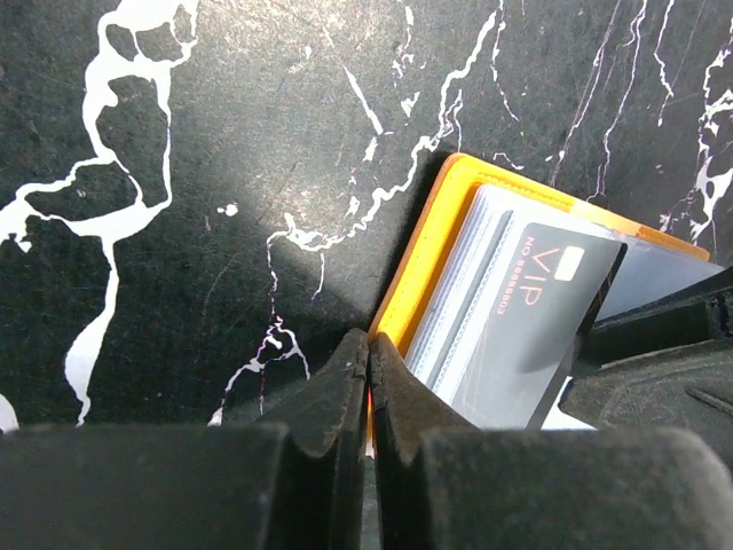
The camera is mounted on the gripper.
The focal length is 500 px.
[request] Give me the range from the camera to the spot at pixel (x=174, y=158).
A: 2.1 inches B: 4.2 inches
[reply] B
[request] Give me the range from the camera to the spot at pixel (x=8, y=60).
A: 6.7 inches B: 13.0 inches C: 3.4 inches
[reply] C
[request] Give me the range from the camera to the spot at pixel (x=76, y=353).
A: 9.0 inches B: 4.4 inches C: 18.1 inches
[reply] B
[request] Give me the range from the camera to the spot at pixel (x=604, y=155).
A: 12.2 inches B: 6.6 inches
[reply] B
